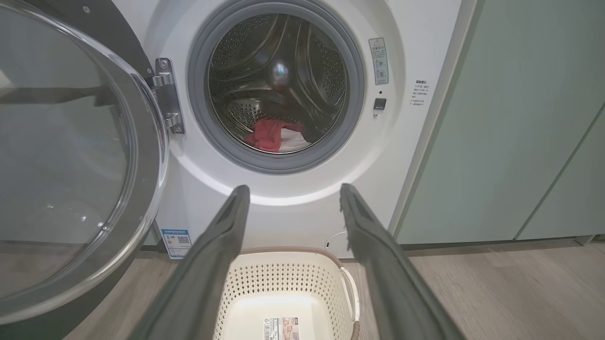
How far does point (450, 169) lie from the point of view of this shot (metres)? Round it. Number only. 0.54
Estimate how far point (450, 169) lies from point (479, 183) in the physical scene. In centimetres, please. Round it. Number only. 11
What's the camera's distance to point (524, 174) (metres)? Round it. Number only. 0.57
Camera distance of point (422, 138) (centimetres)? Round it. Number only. 50
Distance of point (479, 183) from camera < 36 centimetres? no
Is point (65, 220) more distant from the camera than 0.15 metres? yes
